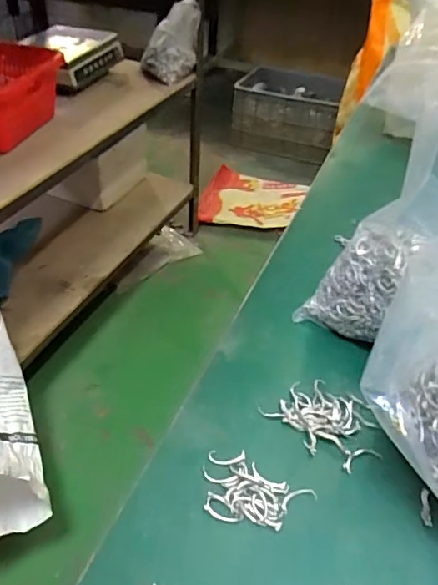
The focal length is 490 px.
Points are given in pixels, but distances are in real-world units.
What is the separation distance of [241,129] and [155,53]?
3.235 feet

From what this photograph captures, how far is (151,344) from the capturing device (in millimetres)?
1565

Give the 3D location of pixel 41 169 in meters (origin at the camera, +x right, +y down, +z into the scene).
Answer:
(-0.401, -0.275, 1.074)

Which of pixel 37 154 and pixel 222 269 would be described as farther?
pixel 222 269

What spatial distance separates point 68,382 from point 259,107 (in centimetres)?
152.6

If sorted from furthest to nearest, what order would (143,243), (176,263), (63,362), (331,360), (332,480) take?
1. (176,263)
2. (143,243)
3. (63,362)
4. (331,360)
5. (332,480)

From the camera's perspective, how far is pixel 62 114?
1297 millimetres

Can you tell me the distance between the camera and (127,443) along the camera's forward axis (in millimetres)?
1243

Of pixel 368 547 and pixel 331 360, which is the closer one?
pixel 368 547

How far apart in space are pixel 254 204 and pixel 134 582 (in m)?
1.732

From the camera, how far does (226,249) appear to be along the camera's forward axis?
1832 mm

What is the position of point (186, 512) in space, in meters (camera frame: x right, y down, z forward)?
(-0.026, 0.169, 0.373)

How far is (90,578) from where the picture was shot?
33.1 cm

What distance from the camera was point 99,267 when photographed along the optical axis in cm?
143.1

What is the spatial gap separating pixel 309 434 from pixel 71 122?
111.1 centimetres

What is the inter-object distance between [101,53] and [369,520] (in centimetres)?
142.8

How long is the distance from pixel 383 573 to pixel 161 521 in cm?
16.2

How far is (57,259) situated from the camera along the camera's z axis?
1.406 m

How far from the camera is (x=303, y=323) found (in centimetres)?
54.8

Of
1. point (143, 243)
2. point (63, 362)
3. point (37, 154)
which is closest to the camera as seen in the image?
point (37, 154)

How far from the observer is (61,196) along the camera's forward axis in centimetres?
168.3

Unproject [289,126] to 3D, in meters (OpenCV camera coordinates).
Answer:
(0.297, -0.728, 2.227)

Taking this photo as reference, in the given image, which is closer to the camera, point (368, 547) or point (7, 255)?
point (368, 547)
